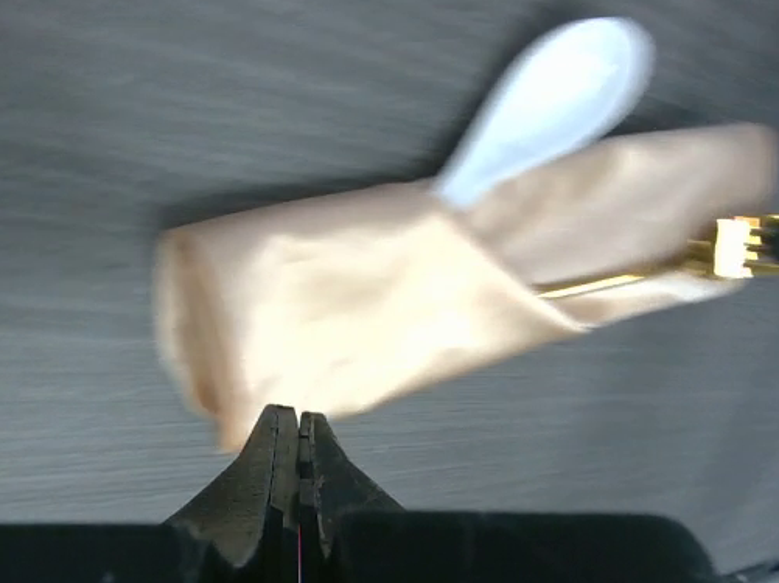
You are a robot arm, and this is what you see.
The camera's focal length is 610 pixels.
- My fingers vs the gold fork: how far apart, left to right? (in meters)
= right by 0.176
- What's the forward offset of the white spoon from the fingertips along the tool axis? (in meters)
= 0.125
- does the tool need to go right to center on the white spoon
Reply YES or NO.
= YES
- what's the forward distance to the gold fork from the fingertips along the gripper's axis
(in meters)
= 0.102
